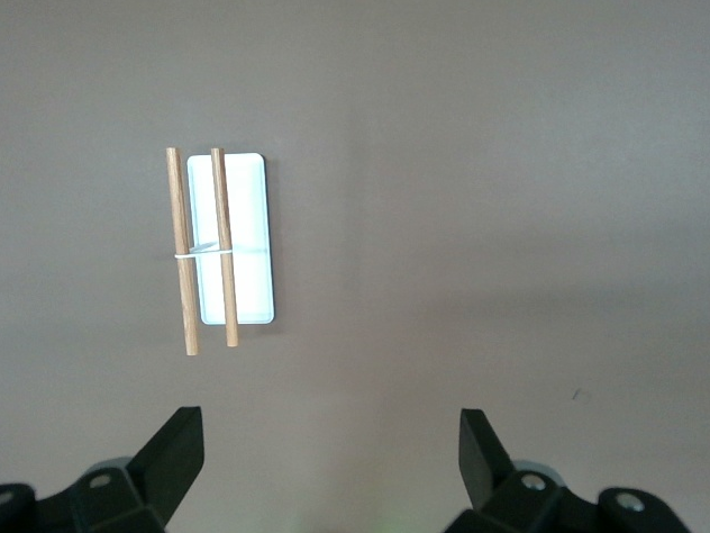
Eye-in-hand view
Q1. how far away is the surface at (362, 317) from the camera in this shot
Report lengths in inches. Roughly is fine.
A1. 25

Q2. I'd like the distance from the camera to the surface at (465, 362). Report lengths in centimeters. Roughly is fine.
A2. 64

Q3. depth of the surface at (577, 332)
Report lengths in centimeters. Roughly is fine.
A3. 63

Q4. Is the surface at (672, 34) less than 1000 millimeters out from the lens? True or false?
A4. true

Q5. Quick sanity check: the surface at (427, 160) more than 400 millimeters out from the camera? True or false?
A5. true

